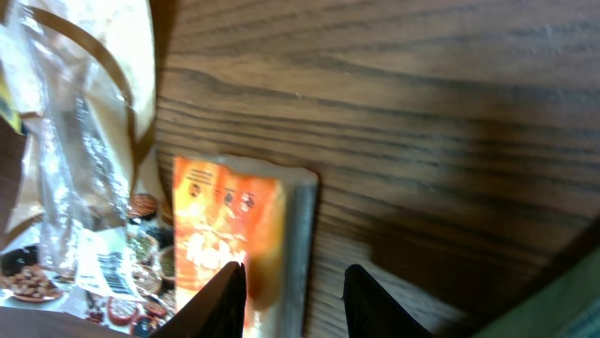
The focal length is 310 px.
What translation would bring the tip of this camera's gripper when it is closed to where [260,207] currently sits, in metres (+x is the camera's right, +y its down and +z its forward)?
(-0.012, -0.022, 0.005)

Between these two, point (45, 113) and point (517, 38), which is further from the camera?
point (45, 113)

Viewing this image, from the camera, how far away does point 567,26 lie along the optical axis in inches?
2.89

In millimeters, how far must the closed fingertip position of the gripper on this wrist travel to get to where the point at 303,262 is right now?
18

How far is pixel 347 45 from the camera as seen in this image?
0.101 meters

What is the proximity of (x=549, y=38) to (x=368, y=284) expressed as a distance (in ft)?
0.250

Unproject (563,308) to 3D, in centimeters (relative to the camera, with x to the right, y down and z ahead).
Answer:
(6.0, 3.2, 6.8)

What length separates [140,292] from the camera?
13.8 cm

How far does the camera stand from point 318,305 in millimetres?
119

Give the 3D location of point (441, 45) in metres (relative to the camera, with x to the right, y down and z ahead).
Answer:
(0.042, -0.035, 0.087)

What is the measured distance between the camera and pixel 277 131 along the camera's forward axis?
11.8 cm

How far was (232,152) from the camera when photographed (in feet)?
0.431

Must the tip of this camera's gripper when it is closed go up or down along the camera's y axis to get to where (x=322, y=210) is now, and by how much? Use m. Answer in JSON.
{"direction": "up", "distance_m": 0.019}

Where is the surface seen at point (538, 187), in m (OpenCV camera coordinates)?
(0.064, 0.005, 0.080)

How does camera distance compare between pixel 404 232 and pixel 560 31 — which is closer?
pixel 560 31

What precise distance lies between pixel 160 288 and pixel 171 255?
1.5 centimetres

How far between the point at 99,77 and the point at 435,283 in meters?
0.161

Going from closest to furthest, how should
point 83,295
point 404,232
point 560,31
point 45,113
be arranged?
point 560,31 → point 404,232 → point 45,113 → point 83,295

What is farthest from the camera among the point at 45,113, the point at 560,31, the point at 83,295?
the point at 83,295

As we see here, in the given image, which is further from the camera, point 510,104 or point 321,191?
point 321,191

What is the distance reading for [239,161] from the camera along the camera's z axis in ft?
0.394

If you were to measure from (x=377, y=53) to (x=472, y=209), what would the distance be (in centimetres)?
5.5

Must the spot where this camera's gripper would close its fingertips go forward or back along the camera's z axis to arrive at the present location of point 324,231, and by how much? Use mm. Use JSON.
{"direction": "forward", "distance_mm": 19}

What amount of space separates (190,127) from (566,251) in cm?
14.2

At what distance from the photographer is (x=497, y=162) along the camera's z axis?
8.4 cm

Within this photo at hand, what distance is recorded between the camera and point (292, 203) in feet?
0.330
